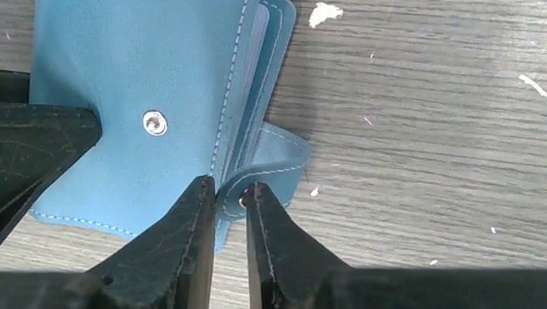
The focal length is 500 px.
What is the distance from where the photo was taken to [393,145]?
0.17 metres

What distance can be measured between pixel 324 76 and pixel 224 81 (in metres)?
0.03

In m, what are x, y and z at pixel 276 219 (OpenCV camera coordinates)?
(0.001, 0.014, 0.110)

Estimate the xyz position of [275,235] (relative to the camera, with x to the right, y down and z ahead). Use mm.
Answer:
(0, 16, 100)

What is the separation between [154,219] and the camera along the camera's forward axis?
0.18 m

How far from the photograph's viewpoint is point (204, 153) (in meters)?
0.16

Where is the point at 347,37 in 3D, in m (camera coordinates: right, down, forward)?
(0.023, -0.036, 0.155)

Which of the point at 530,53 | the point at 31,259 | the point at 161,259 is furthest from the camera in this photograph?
the point at 31,259

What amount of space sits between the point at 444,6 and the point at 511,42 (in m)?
0.02

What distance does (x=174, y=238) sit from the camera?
9.7 cm

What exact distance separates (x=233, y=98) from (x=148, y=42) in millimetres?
31

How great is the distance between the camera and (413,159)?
0.17 meters

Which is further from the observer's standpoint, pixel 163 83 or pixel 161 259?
pixel 163 83

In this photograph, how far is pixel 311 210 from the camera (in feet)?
0.61

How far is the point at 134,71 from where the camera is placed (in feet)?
0.50

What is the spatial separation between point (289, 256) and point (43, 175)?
0.336 ft

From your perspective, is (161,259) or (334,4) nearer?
(161,259)

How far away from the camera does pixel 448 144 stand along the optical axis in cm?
16.4

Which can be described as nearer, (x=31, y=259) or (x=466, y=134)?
(x=466, y=134)

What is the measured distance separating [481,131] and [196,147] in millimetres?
90

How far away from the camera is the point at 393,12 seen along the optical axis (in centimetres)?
14.9

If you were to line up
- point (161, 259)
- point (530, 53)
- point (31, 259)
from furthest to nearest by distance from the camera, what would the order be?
point (31, 259) > point (530, 53) > point (161, 259)

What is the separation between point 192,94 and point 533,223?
4.69 inches
